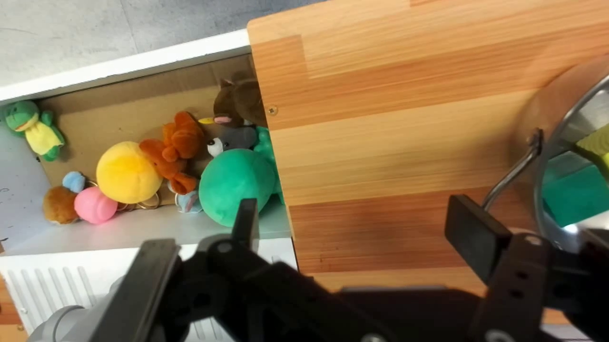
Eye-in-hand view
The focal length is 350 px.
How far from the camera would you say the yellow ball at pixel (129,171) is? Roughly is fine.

Roughly 0.35 metres.

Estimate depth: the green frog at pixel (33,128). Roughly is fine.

0.39 metres, roughly.

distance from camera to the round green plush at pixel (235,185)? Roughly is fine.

Its depth is about 0.30 metres.

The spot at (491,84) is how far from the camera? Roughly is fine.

About 0.22 metres.

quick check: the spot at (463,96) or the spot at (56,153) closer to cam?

The spot at (463,96) is in front.

